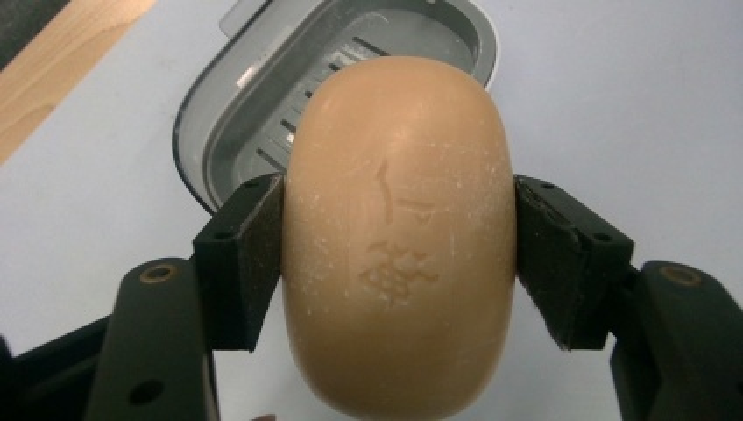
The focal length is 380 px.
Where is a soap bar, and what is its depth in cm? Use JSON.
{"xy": [398, 253], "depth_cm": 7.7}
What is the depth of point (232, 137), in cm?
16.1
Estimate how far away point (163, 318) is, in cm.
6.0
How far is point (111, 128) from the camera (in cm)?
20.1
